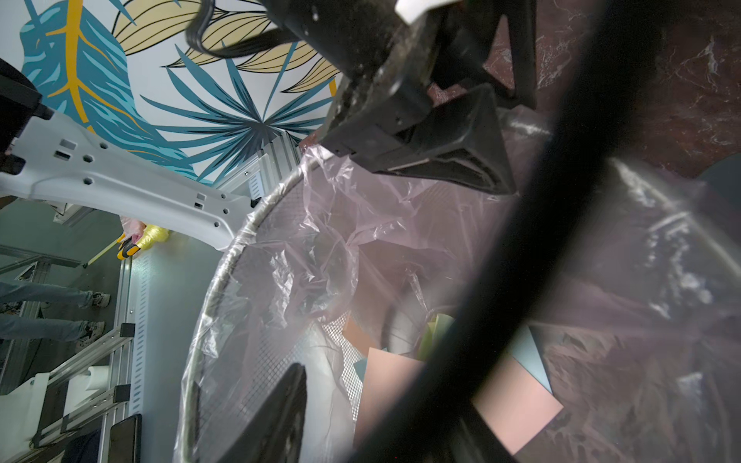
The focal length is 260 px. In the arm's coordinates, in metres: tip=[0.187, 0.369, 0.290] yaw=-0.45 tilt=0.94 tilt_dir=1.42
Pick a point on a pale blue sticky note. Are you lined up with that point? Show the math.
Pale blue sticky note: at (523, 349)
Where the gripper would land if lowered straight down: (447, 360)
Error right in the image ~ 0.073 m
Error up in the image ~ 0.011 m
Image right, in the arm's axes = (cos(yaw), sin(yaw)) = (cos(-0.45), sin(-0.45)) = (0.900, -0.435)
Image up, in the arm's axes = (-sin(yaw), cos(yaw)) = (0.435, 0.900)
Move = error right * image right + error up * image up = 0.073 * (0.900, -0.435) + 0.011 * (0.435, 0.900) = (0.070, -0.022) m
Target = tip + move = (0.187, 0.369) + (0.070, -0.022) = (0.257, 0.347) m
Length of the move = sqrt(0.070**2 + (-0.022)**2) = 0.073 m
Lined up (within 0.02 m)? 0.073 >= 0.02, so no
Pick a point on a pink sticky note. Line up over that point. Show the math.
Pink sticky note: at (515, 406)
Where the gripper would land if lowered straight down: (447, 360)
Error right in the image ~ 0.059 m
Error up in the image ~ -0.026 m
Image right, in the arm's axes = (cos(yaw), sin(yaw)) = (cos(-0.45), sin(-0.45)) = (0.900, -0.435)
Image up, in the arm's axes = (-sin(yaw), cos(yaw)) = (0.435, 0.900)
Move = error right * image right + error up * image up = 0.059 * (0.900, -0.435) + (-0.026) * (0.435, 0.900) = (0.042, -0.049) m
Target = tip + move = (0.187, 0.369) + (0.042, -0.049) = (0.229, 0.320) m
Length of the move = sqrt(0.042**2 + (-0.049)**2) = 0.065 m
Lined up already (within 0.02 m)? 0.065 >= 0.02, so no
